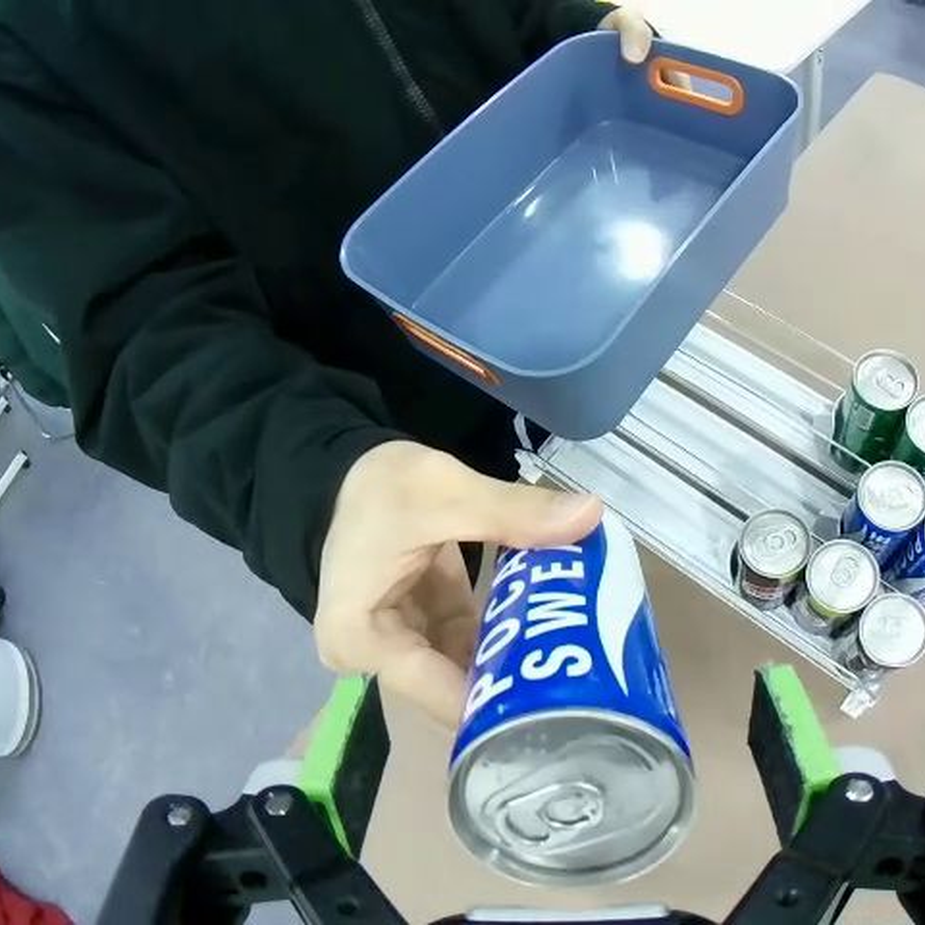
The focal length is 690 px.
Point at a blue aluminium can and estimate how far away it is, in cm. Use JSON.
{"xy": [573, 775], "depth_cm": 13.4}
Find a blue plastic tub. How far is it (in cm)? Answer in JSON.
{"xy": [555, 245], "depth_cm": 47.9}
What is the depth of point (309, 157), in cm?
42.3
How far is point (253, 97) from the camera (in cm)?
37.3
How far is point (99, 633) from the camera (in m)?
1.70
